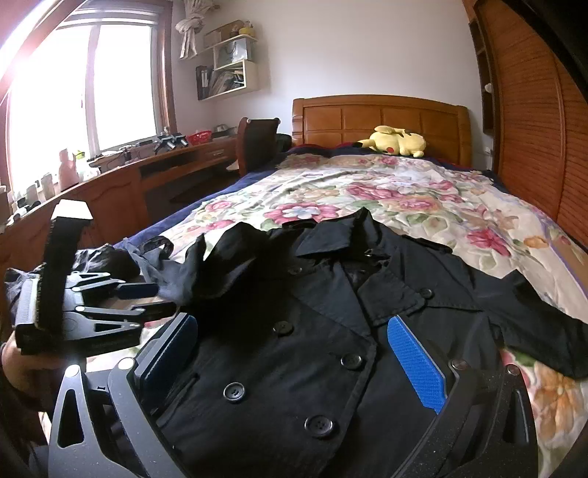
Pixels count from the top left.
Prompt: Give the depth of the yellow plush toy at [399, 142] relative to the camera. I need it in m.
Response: Depth: 1.202 metres.

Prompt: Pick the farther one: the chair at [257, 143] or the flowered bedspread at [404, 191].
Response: The more distant is the chair.

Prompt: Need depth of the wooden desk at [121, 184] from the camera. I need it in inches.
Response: Depth: 34.2 inches.

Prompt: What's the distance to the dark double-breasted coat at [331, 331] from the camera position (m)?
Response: Approximately 0.257 metres.

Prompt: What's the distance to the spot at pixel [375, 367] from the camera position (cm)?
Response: Looks like 20.6 centimetres.

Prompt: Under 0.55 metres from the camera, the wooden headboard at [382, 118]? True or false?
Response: False

